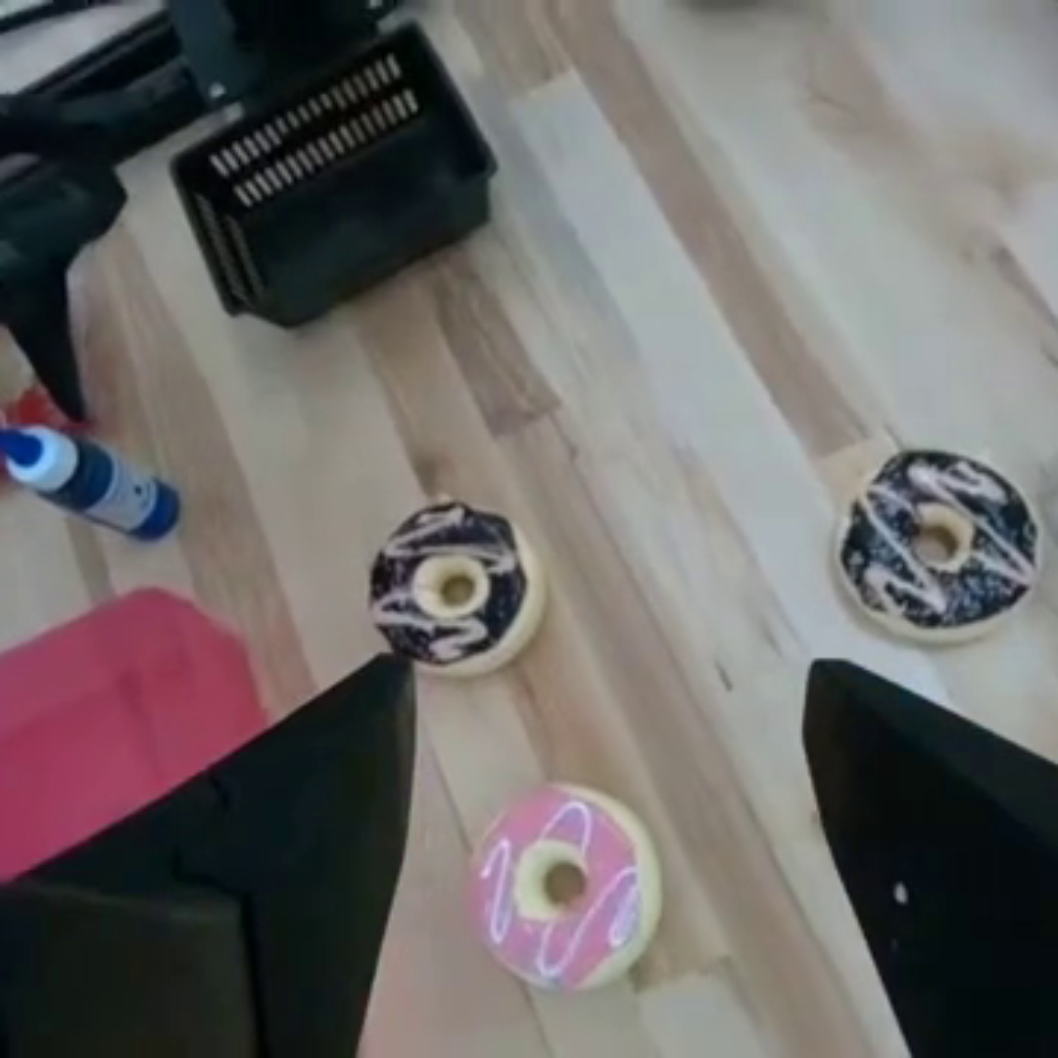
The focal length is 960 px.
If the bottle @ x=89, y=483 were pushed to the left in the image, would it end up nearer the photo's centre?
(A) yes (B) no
B

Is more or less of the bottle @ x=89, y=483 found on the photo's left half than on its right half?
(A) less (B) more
B

